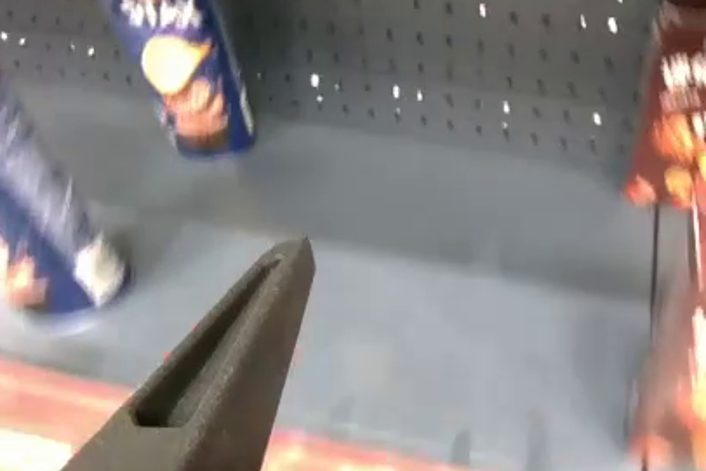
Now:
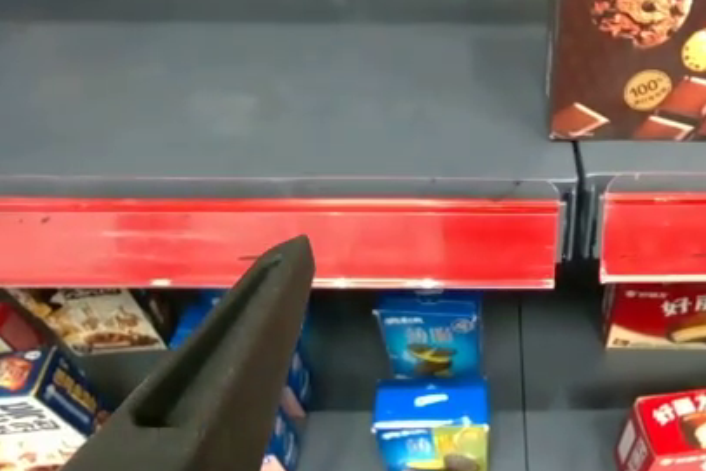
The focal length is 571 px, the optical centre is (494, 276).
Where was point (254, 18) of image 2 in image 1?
[402, 252]
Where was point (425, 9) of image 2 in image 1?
[541, 266]
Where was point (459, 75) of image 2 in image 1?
[559, 354]
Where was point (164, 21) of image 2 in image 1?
[332, 244]
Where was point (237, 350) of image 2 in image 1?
on the gripper
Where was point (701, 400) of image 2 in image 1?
out of view
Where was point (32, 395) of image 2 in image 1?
out of view
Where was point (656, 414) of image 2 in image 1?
out of view
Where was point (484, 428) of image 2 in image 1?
out of view
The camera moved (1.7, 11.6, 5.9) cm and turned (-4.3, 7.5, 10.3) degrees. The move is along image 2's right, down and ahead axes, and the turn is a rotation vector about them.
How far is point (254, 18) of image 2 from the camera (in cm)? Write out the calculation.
Same point in image 1: (402, 252)
Lens distortion: small
Without the rotation = (402, 252) rotated by (4.3, -7.5, -10.3) degrees = (316, 232)
Disparity in y = 232 − 18 = 214 px
Pixels from centre = 232 − 276 = -44 px
Depth = (focal length × move down − pixels from centre × move ahead) / disparity = (571 × 11.6 − (-44) × 5.9) / 214 = (6623.6 − (-259.6)) / 214 = 6883.2 / 214 = 32.2 cm
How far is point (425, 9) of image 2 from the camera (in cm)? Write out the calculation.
Same point in image 1: (541, 266)
Lens distortion: small
Without the rotation = (541, 266) rotated by (4.3, -7.5, -10.3) degrees = (460, 222)
Disparity in y = 222 − 9 = 213 px
Pixels from centre = 222 − 276 = -54 px
Depth = (focal length × move down − pixels from centre × move ahead) / disparity = (571 × 11.6 − (-54) × 5.9) / 213 = (6623.6 − (-318.6)) / 213 = 6942.2 / 213 = 32.6 cm
